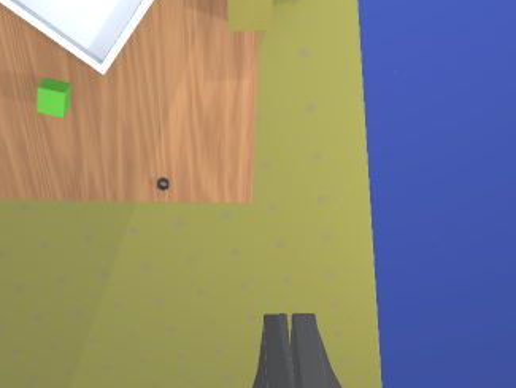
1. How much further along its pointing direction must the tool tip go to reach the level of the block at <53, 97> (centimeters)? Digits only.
33.7
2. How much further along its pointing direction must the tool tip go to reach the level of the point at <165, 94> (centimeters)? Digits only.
35.8
